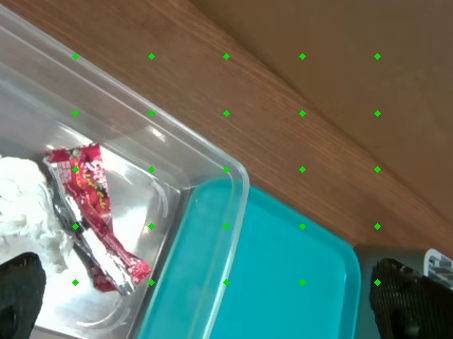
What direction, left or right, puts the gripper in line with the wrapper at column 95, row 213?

Left for the wrapper at column 95, row 213.

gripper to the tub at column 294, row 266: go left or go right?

Right, judging by the image.

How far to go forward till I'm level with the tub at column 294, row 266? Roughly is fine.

Something like 26 cm.

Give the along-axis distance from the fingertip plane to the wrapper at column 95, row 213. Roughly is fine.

It's 16 cm.

